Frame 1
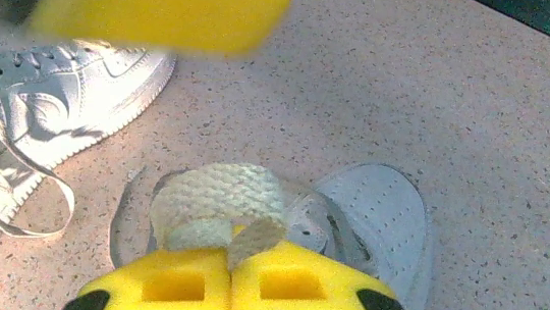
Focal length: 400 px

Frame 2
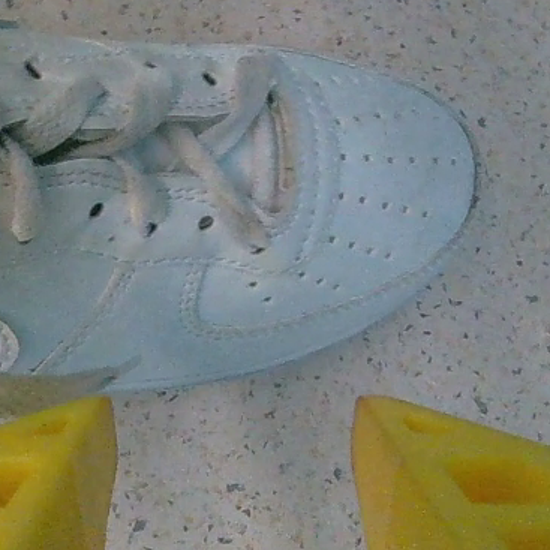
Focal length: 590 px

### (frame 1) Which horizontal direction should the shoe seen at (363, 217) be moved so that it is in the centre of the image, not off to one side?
Left.

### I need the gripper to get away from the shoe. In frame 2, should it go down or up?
Down.

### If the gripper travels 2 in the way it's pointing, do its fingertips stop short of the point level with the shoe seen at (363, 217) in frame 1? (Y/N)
Y.

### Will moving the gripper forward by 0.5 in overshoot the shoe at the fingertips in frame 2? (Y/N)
N.

